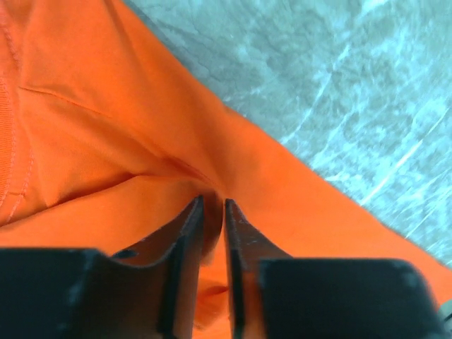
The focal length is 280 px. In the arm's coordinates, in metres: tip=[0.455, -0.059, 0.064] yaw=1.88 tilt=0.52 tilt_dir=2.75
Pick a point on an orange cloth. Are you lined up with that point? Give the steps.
Orange cloth: pixel (114, 137)
Going straight down, the gripper lands at: (197, 174)
Offset right in the image: about -0.046 m
Offset up in the image: about 0.031 m
Image right, in the arm's axes = (cos(yaw), sin(yaw)) = (cos(1.88), sin(1.88)) = (-0.304, 0.953)
Image up, in the arm's axes = (-sin(yaw), cos(yaw)) = (-0.953, -0.304)
Move = offset right * image right + offset up * image up = -0.046 * (-0.304, 0.953) + 0.031 * (-0.953, -0.304) = (-0.016, -0.053) m
Goal = tip + move = (0.455, -0.059) + (-0.016, -0.053) = (0.439, -0.112) m
Distance to move = sqrt((-0.016)^2 + (-0.053)^2) = 0.055 m
Lined up (within 0.02 m)? 0.055 >= 0.02, so no
